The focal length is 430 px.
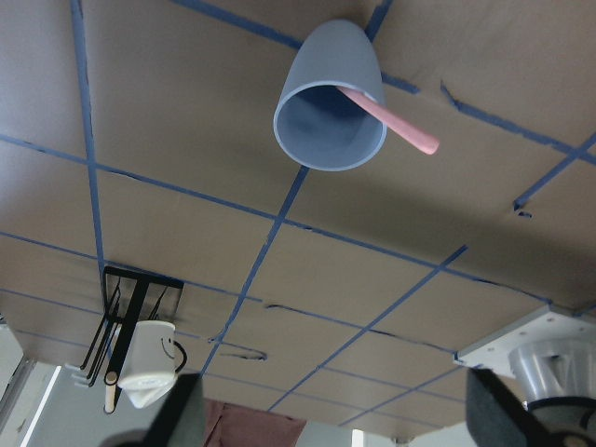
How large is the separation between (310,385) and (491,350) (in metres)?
0.497

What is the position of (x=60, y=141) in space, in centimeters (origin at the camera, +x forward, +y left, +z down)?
(49.1, 27.7, -9.1)

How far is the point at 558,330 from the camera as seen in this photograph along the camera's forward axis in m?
0.686

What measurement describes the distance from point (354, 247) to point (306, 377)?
1.937ft

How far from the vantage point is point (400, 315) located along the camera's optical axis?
0.737 metres

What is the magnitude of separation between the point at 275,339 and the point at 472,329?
385mm

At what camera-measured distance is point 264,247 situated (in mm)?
620

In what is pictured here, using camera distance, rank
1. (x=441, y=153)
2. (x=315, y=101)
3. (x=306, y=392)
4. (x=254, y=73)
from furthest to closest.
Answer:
(x=306, y=392)
(x=441, y=153)
(x=254, y=73)
(x=315, y=101)

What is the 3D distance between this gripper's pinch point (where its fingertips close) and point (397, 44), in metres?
0.291

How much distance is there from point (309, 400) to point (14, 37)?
43.91 inches

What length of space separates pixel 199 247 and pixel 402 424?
992 mm

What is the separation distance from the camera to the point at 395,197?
50.6 cm

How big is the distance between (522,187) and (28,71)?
522 mm

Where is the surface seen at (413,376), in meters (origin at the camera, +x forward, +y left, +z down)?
(0.973, -0.248, 0.353)

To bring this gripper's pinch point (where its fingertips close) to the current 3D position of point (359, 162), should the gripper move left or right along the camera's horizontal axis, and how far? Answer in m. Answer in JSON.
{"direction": "right", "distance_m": 0.031}

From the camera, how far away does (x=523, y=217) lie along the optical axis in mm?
504

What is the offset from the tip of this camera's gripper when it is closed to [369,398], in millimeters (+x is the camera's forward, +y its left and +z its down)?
(983, -164, 411)

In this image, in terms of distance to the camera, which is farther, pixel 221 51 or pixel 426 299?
pixel 426 299

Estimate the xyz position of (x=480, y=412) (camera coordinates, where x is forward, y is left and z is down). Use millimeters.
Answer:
(135, -56, 60)

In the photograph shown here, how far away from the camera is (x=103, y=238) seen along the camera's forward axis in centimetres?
65.0

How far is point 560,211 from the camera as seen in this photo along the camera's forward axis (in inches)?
19.33

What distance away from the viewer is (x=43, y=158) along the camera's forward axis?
51.9cm

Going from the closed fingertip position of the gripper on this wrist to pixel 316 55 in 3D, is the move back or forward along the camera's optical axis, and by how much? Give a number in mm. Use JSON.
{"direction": "forward", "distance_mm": 135}

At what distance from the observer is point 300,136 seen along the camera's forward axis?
33.4 centimetres

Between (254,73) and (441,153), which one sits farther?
(441,153)

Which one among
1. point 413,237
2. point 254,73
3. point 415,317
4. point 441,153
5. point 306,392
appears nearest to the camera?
point 254,73

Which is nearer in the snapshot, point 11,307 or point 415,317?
point 415,317
